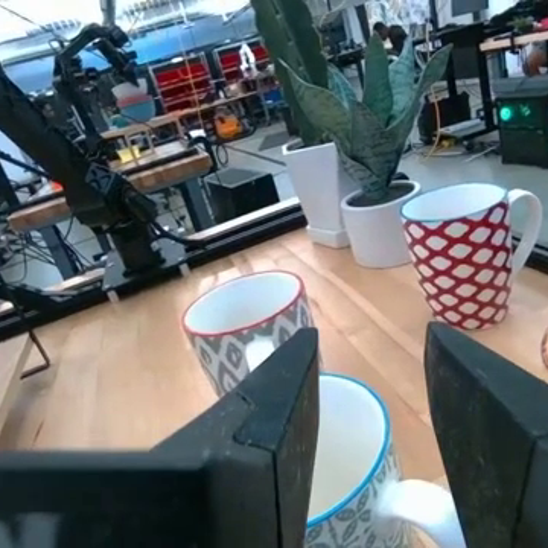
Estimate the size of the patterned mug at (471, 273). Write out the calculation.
Actual size ≈ 11.7 cm
Endpoints: (471, 184), (471, 328)
Apparent size = 328 - 184 = 144 px
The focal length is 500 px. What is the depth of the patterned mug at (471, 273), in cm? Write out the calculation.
Distance from the camera = focal length · actual size / apparent size = 500 · 11.7 / 144 = 40.6 cm
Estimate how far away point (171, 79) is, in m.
4.337
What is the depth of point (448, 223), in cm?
36.1
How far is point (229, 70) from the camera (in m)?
4.511
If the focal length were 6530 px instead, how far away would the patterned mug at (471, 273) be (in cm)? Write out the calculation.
Distance from the camera = focal length · actual size / apparent size = 6530 · 11.7 / 144 = 530.6 cm
